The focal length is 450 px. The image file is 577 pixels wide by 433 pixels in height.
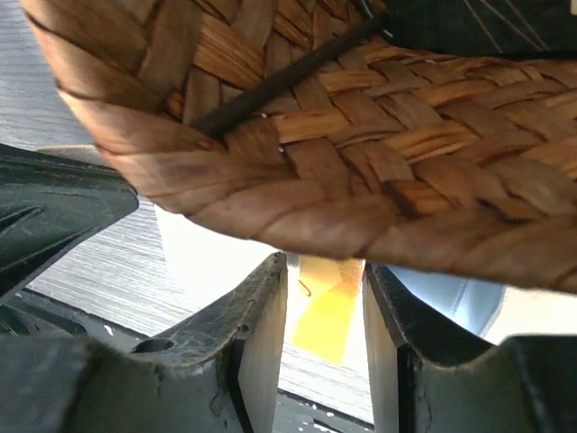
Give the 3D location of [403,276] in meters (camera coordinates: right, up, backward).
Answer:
(0.039, -0.020, -0.148)

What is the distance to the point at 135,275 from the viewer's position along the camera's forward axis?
0.815ft

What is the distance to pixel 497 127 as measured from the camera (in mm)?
55

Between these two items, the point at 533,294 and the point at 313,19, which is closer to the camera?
the point at 313,19

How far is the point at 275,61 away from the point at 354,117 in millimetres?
19

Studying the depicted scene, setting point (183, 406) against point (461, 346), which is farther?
point (461, 346)

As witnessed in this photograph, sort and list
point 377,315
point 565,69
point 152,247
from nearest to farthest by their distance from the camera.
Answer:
point 565,69, point 377,315, point 152,247

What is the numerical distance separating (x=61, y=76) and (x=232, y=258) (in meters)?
0.149

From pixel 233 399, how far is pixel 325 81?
5.4cm

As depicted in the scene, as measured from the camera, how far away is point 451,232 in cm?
3.6

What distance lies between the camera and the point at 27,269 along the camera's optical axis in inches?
7.06

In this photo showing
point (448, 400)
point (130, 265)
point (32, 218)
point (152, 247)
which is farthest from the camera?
point (130, 265)

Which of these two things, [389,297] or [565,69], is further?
[389,297]

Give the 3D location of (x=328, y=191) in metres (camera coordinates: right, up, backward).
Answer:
(0.004, 0.003, -0.046)

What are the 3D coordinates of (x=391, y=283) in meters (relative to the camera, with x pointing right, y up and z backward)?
(0.027, -0.018, -0.115)

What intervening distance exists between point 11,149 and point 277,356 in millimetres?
122

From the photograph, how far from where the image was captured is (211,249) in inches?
7.76

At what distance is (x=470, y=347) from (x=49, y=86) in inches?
7.50

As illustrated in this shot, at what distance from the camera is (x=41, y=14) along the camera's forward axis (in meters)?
0.045

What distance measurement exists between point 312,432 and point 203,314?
182 millimetres

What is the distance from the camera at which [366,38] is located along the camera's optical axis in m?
0.093

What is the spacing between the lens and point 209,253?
200 millimetres

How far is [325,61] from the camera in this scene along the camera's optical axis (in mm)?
81
